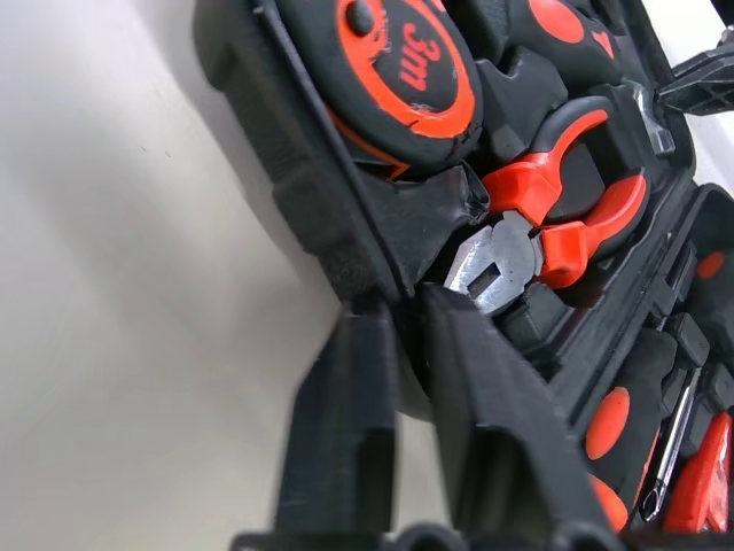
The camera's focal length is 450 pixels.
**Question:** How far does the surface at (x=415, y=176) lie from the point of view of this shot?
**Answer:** About 11.0 centimeters.

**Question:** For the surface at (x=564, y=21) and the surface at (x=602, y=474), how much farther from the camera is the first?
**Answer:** The surface at (x=564, y=21) is farther by 2.8 centimeters.

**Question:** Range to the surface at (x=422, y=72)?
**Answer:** 10.8 centimeters from the camera.

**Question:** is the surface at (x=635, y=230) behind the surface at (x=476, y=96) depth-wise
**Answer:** yes

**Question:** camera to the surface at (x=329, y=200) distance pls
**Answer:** That's 9.2 centimeters.

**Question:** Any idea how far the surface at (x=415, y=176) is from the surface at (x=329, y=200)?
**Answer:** It comes to 2.7 centimeters.

